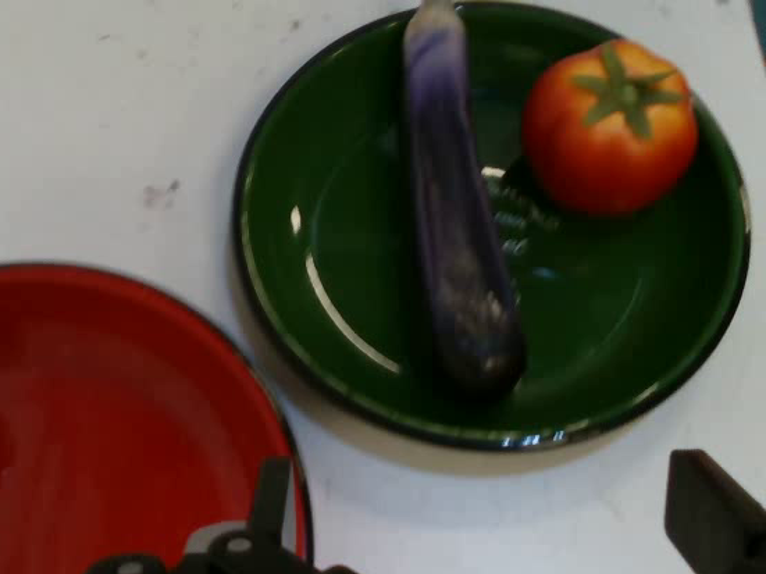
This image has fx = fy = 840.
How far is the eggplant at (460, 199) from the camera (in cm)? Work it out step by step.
True size: about 3.1 cm
Edge pixels: (415, 208), (487, 194)
Apparent size = sqrt((487 - 415)^2 + (208 - 194)^2) = 73 px
Distance from the camera = focal length * true size / apparent size = 840 * 3.1 / 73 = 35.7 cm
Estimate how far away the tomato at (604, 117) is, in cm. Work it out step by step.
True size: about 7.2 cm
Edge pixels: (574, 56), (648, 204)
Apparent size = sqrt((648 - 574)^2 + (204 - 56)^2) = 165 px
Distance from the camera = focal length * true size / apparent size = 840 * 7.2 / 165 = 36.7 cm
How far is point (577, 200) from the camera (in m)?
0.38
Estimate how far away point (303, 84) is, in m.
0.41
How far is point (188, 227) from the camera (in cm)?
41.3
